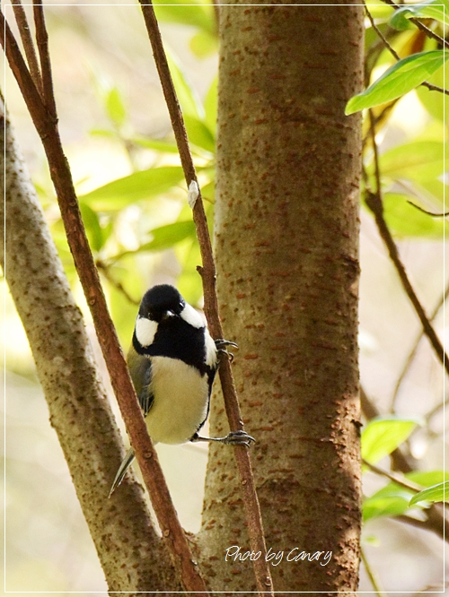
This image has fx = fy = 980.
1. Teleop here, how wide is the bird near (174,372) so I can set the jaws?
About 6.0cm
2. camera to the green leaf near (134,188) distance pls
About 60.7cm
